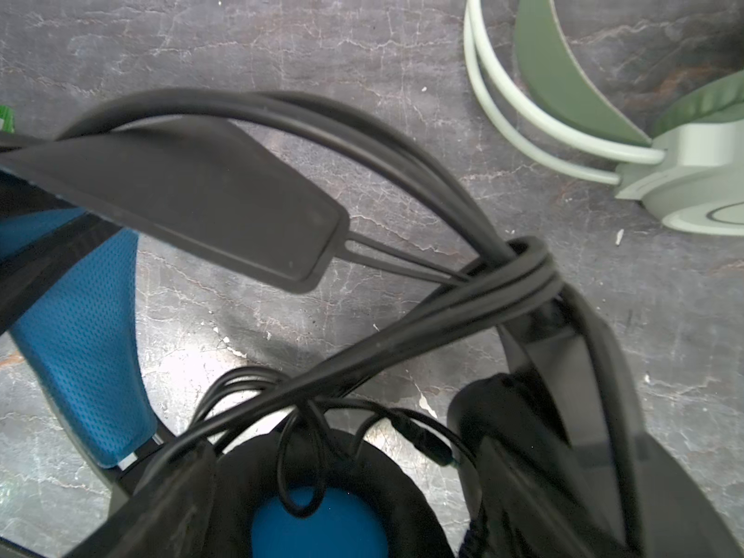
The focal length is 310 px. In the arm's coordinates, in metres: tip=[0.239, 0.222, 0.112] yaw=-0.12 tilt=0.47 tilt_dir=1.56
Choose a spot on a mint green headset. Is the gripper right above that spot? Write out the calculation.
Mint green headset: pixel (714, 171)
Where the gripper would land: (352, 363)
Gap right in the image ≈ 0.147 m
Gap up in the image ≈ 0.090 m
Image right, in the arm's axes = (cos(yaw), sin(yaw)) = (cos(-0.12), sin(-0.12)) = (0.993, -0.120)
Image up, in the arm's axes = (-sin(yaw), cos(yaw)) = (0.120, 0.993)
Move = gap right × image right + gap up × image up = 0.147 × (0.993, -0.120) + 0.090 × (0.120, 0.993) = (0.157, 0.072) m
New position = tip + move = (0.239, 0.222) + (0.157, 0.072) = (0.396, 0.294) m
Distance to move = √(0.157² + 0.072²) = 0.173 m
Lined up (within 0.02 m)? 0.173 ≥ 0.02, so no
